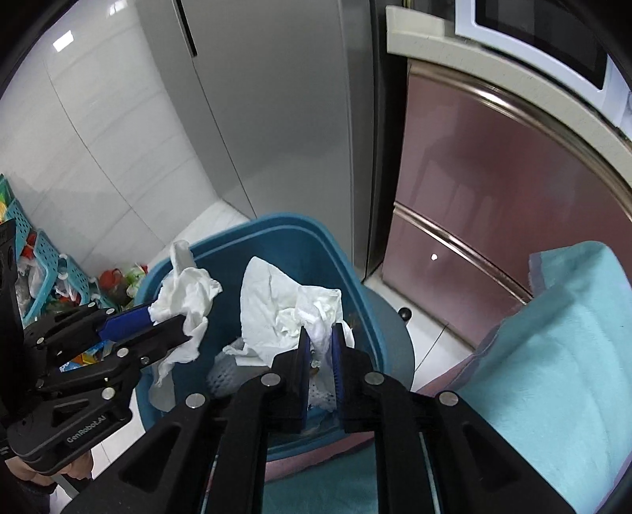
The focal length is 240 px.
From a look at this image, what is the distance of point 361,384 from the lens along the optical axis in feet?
0.25

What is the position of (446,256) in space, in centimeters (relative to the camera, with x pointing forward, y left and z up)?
(51.0, -30.4, 3.9)

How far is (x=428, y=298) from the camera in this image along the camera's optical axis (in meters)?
0.69

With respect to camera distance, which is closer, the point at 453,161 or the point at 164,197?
the point at 453,161

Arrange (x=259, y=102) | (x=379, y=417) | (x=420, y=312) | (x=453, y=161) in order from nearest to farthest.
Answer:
(x=379, y=417)
(x=453, y=161)
(x=259, y=102)
(x=420, y=312)

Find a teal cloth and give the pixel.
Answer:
(552,356)

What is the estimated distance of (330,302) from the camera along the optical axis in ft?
0.44

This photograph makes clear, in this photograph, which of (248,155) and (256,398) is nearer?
(256,398)

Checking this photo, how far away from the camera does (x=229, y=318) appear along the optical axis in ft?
0.99

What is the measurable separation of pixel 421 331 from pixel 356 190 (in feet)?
1.83

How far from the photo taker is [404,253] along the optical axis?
0.63 meters

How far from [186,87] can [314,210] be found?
2.221 feet

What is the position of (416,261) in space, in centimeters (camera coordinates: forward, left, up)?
(61.4, -26.6, 3.3)

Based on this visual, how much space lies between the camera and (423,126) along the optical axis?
33.7 centimetres

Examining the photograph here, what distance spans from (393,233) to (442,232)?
151mm

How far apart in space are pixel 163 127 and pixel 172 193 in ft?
1.25

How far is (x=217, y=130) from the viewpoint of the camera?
2.277ft

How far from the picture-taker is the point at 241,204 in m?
1.10
